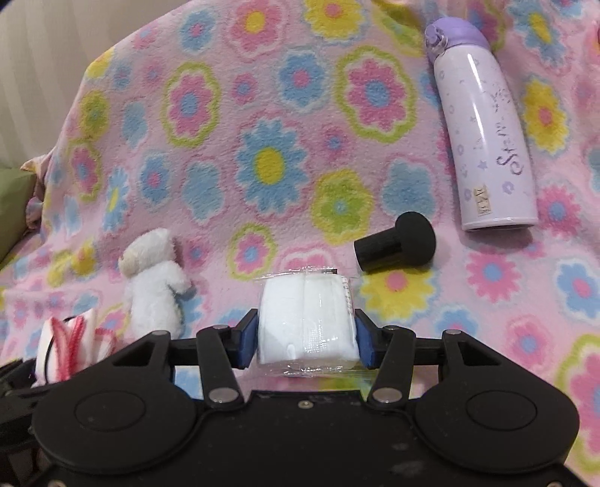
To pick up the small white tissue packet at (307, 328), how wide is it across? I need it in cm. 4.5
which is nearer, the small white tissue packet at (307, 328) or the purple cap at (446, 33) small white tissue packet
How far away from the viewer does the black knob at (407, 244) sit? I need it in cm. 17.5
